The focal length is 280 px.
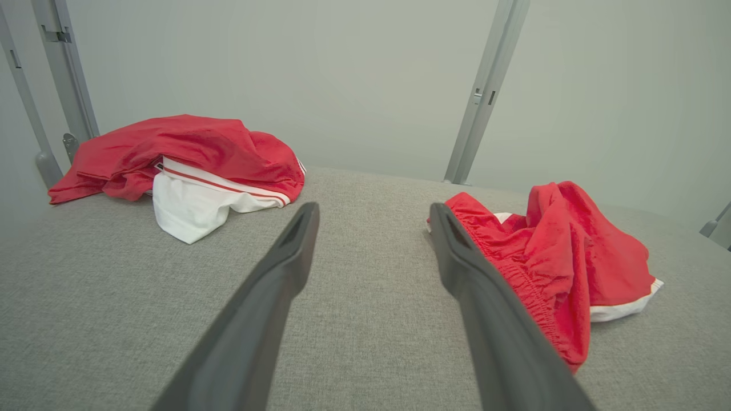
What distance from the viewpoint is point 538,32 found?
2.115 ft

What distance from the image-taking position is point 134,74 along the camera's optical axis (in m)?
0.658

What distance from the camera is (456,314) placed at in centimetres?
24.2

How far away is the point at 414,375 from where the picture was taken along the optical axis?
0.197 meters

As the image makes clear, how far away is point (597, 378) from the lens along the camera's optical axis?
211mm

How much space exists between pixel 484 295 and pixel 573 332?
7.96 inches

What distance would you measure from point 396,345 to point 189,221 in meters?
0.232

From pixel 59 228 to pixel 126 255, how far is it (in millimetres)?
102

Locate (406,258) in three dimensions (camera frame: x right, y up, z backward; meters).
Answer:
(0.045, -0.065, -0.293)

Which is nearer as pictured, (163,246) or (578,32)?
(163,246)

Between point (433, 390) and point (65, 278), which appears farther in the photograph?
point (65, 278)

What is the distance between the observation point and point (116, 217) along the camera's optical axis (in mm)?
293

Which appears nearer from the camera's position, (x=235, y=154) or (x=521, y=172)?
(x=235, y=154)

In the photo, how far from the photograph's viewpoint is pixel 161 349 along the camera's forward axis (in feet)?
0.612

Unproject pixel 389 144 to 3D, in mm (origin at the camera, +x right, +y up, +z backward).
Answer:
(68, 142, -767)

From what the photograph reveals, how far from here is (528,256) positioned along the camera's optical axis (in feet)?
0.745

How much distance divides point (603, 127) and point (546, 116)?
0.179 m

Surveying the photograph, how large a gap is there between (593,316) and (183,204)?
0.412 metres

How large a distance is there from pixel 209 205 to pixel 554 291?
13.06 inches

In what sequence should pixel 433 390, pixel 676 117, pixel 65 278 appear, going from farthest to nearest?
pixel 676 117, pixel 65 278, pixel 433 390

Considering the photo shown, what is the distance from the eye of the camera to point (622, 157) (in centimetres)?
80.2

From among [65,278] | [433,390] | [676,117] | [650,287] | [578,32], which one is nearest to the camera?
[433,390]

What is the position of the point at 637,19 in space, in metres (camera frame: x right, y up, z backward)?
(0.653, 0.423, -0.625)
